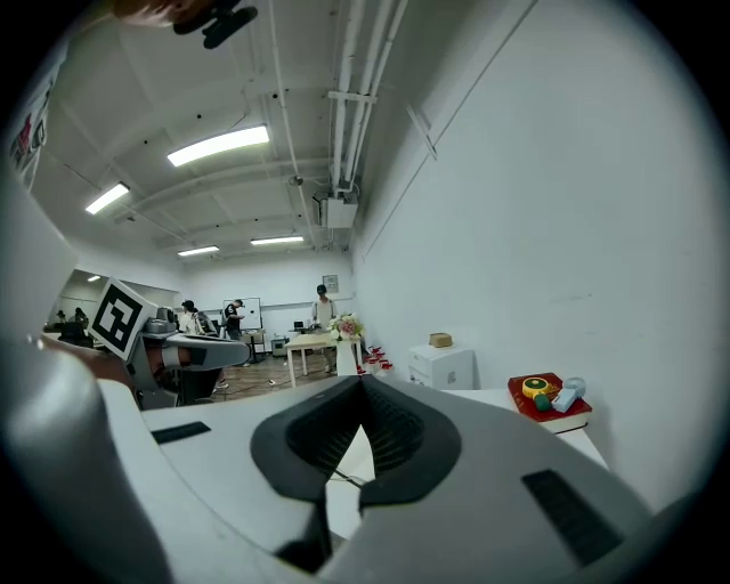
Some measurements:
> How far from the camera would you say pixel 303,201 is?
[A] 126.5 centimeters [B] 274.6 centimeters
[B] 274.6 centimeters
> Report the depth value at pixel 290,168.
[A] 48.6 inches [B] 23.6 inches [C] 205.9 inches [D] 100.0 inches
[D] 100.0 inches
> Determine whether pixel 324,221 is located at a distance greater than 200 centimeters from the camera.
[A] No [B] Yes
[B] Yes
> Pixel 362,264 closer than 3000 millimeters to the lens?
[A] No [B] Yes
[A] No
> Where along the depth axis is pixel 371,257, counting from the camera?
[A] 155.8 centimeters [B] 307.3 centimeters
[B] 307.3 centimeters
